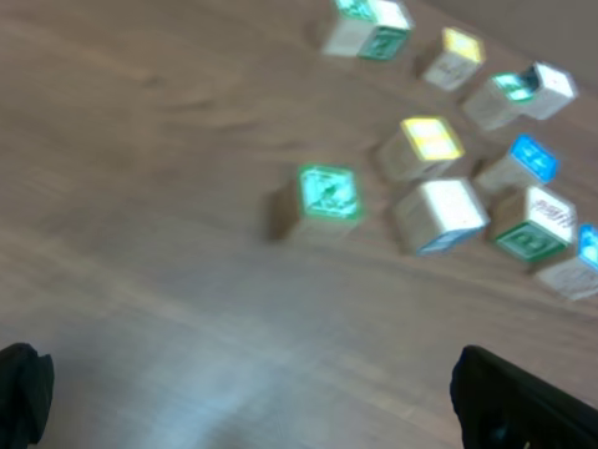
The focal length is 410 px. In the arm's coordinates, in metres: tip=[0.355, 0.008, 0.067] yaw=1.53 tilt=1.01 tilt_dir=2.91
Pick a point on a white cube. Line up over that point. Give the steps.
White cube: pixel (451, 61)
Spot straight below the gripper: (178, 404)
Gap right in the picture ≈ 0.177 m
Gap up in the picture ≈ 0.237 m
Picture right, in the arm's axes = (cos(yaw), sin(yaw)) = (cos(1.53), sin(1.53)) = (0.041, 0.999)
Picture up, in the arm's axes = (-sin(yaw), cos(yaw)) = (-0.999, 0.041)
Move = gap right · picture right + gap up · picture up = 0.177 · (0.041, 0.999) + 0.237 · (-0.999, 0.041) = (-0.230, 0.187) m
Goal = tip + move = (0.355, 0.008) + (-0.230, 0.187) = (0.125, 0.195) m
Distance to move = √((-0.230)² + 0.187²) = 0.296 m
Lined up to begin with (within 0.02 m)? 0.296 ≥ 0.02, so no
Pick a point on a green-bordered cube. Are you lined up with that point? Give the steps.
Green-bordered cube: pixel (533, 216)
Spot straight below the gripper: (178, 404)
Gap right in the picture ≈ 0.191 m
Gap up in the picture ≈ 0.104 m
Picture right, in the arm's axes = (cos(yaw), sin(yaw)) = (cos(1.53), sin(1.53)) = (0.041, 0.999)
Picture up, in the arm's axes = (-sin(yaw), cos(yaw)) = (-0.999, 0.041)
Move = gap right · picture right + gap up · picture up = 0.191 · (0.041, 0.999) + 0.104 · (-0.999, 0.041) = (-0.096, 0.195) m
Goal = tip + move = (0.355, 0.008) + (-0.096, 0.195) = (0.259, 0.203) m
Distance to move = √((-0.096)² + 0.195²) = 0.217 m
Lined up (within 0.02 m)? 0.217 ≥ 0.02, so no
